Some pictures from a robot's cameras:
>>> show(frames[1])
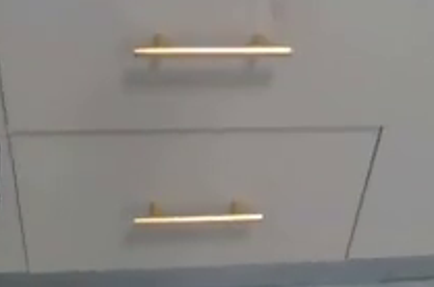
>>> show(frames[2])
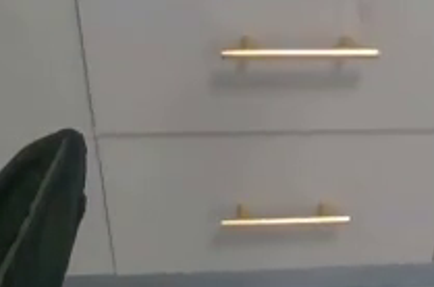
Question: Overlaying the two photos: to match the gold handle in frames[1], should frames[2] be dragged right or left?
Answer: left

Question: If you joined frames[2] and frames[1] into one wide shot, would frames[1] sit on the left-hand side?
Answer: no

